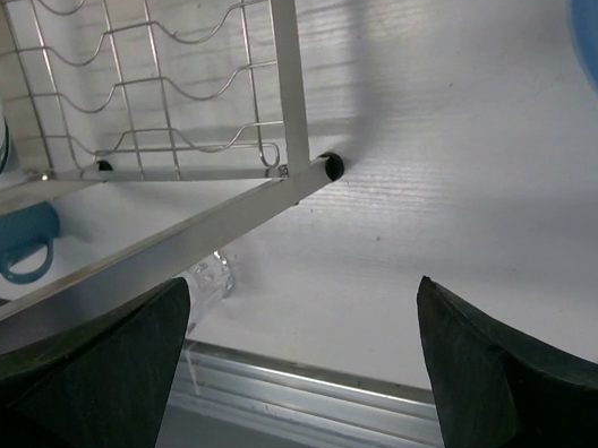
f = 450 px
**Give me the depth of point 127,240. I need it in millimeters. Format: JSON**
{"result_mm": 495}

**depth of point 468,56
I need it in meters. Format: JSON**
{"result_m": 0.277}

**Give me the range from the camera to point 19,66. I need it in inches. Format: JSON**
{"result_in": 17.3}

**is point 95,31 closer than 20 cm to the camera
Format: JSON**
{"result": false}

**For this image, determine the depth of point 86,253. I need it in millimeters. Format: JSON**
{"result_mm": 539}

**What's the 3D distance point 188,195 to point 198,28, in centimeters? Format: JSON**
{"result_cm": 14.8}

